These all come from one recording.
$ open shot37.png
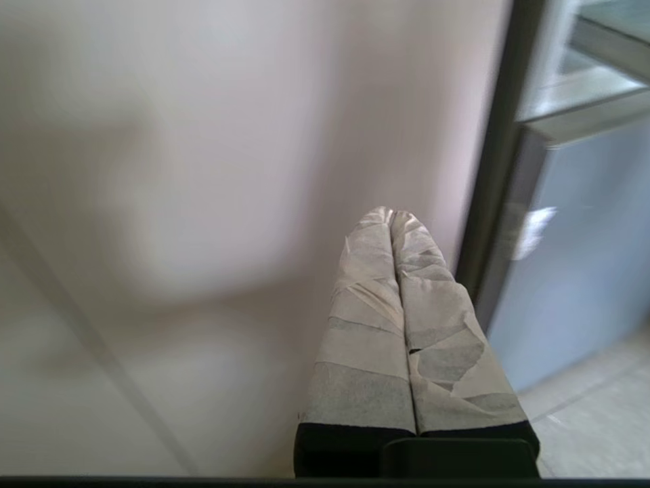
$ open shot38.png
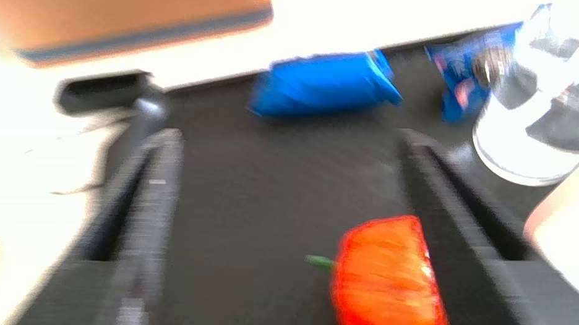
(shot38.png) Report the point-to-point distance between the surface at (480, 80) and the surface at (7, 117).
Roughly 45.4 cm.
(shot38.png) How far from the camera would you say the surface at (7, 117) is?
Its depth is about 39.5 cm.
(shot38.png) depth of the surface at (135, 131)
Around 35.8 cm.
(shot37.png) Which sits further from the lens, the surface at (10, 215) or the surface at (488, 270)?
The more distant is the surface at (488, 270).
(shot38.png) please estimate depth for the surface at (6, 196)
It's 34.9 cm away.
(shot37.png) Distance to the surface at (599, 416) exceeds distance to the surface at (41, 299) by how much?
Approximately 59.3 cm.
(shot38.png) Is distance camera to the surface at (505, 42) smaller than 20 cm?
No
